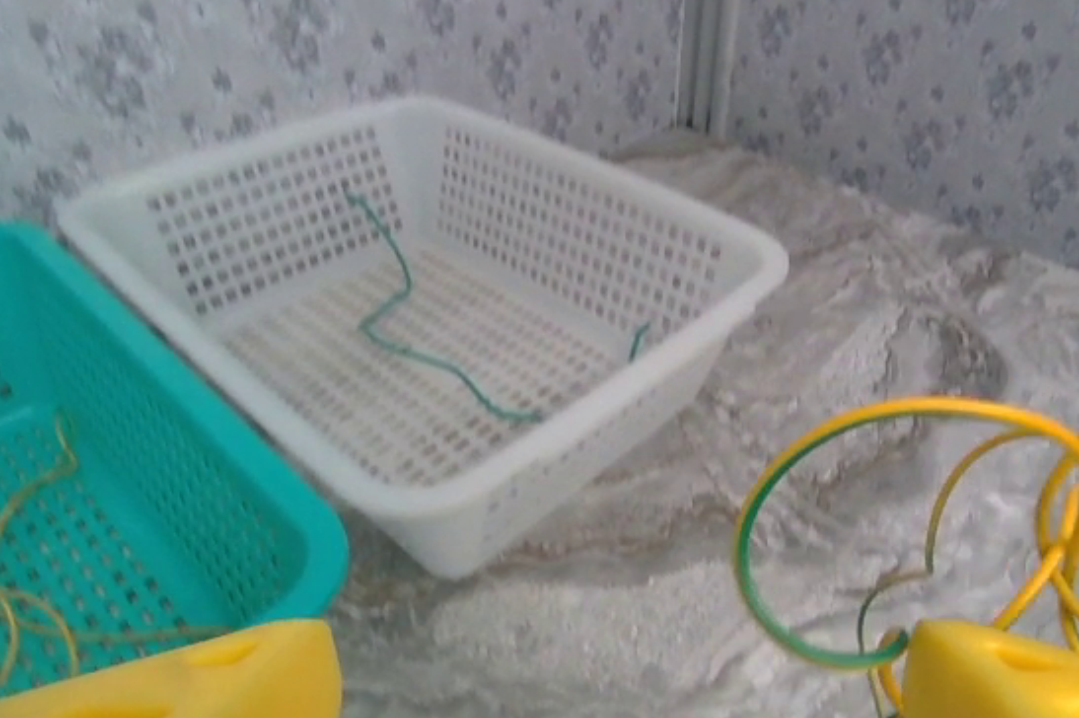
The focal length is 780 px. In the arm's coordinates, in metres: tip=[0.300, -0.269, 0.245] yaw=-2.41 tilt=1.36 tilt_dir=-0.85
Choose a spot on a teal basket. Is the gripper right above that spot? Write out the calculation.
Teal basket: pixel (186, 529)
Spot straight below the gripper: below the image
Error right in the image ≈ -0.195 m
Error up in the image ≈ 0.184 m
Image right, in the arm's axes = (cos(yaw), sin(yaw)) = (cos(-2.41), sin(-2.41)) = (-0.744, -0.668)
Image up, in the arm's axes = (-sin(yaw), cos(yaw)) = (0.668, -0.744)
Move = error right × image right + error up × image up = -0.195 × (-0.744, -0.668) + 0.184 × (0.668, -0.744) = (0.268, -0.007) m
Goal = tip + move = (0.300, -0.269) + (0.268, -0.007) = (0.568, -0.276) m
Distance to move = √(0.268² + (-0.007)²) = 0.268 m
Lined up (within 0.02 m)? 0.268 ≥ 0.02, so no
